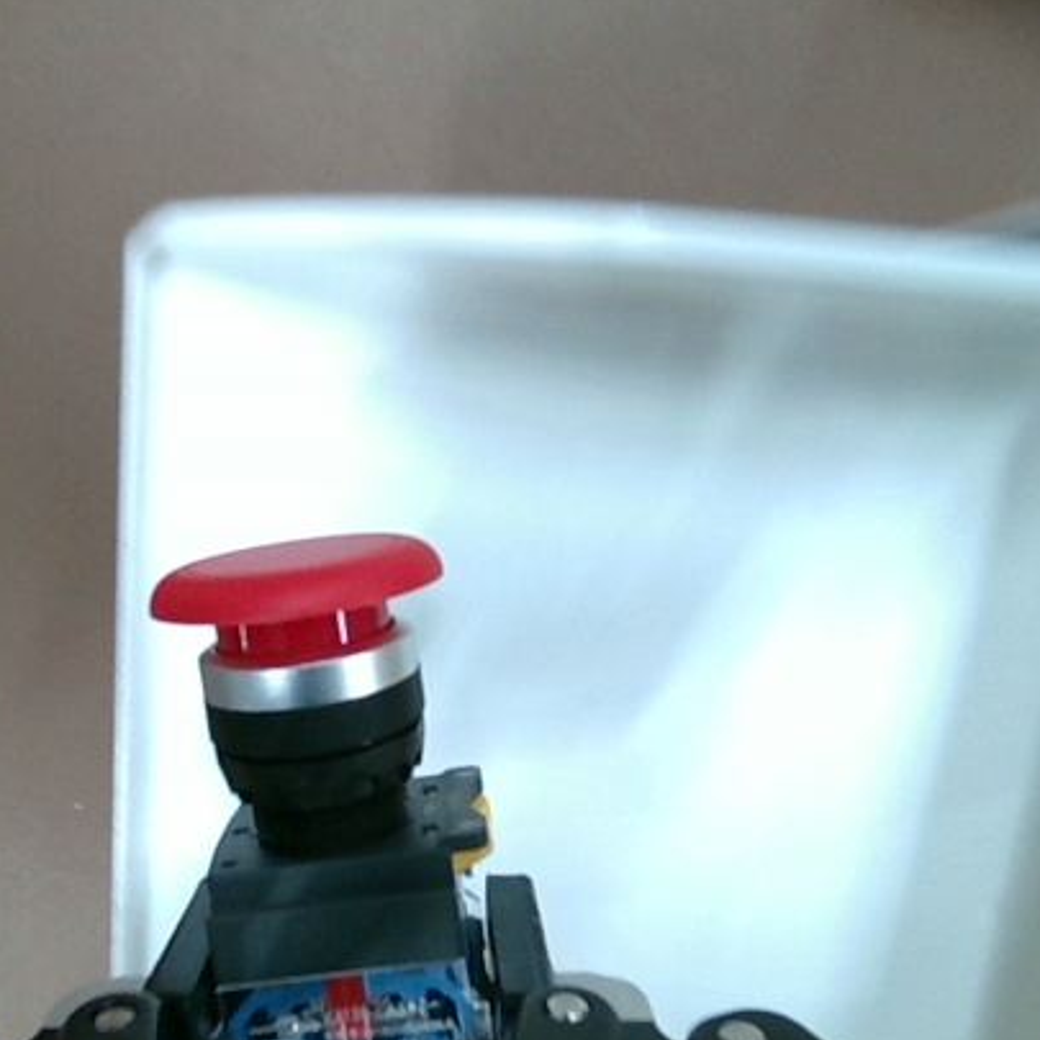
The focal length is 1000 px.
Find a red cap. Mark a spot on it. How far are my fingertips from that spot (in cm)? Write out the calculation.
Where the fingertips would meet: at (364, 925), depth ≈ 16.4 cm
Red cap: at (304, 586), depth ≈ 12.9 cm
Forward = object depth − fingertip depth = 12.9 − 16.4 = -3.5 cm
Right of the fingertips ≈ -0.5 cm
Down from the fingertips ≈ -5.7 cm
Total distance = √(forward² + right² + down²) = √((-3.5)² + (-0.5)² + (-5.7)²) = 6.7 cm
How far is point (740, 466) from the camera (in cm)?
28.2
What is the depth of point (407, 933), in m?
0.13
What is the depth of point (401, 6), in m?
0.31
